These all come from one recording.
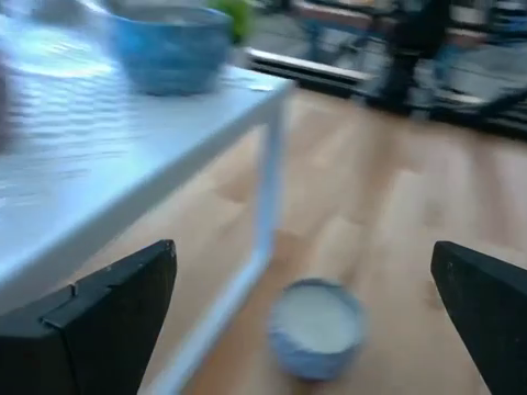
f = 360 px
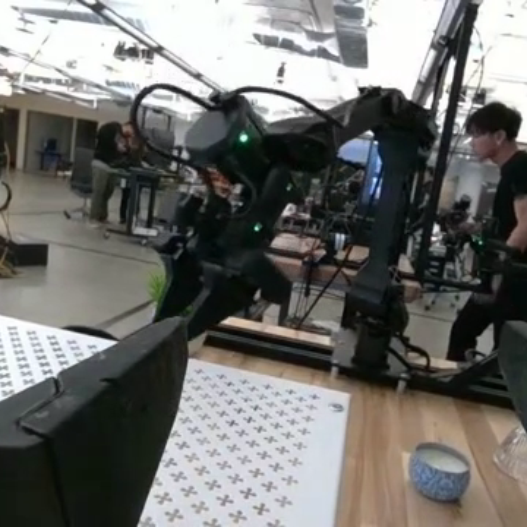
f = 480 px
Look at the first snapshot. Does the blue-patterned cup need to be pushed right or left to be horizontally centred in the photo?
right
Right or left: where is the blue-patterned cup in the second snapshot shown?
right
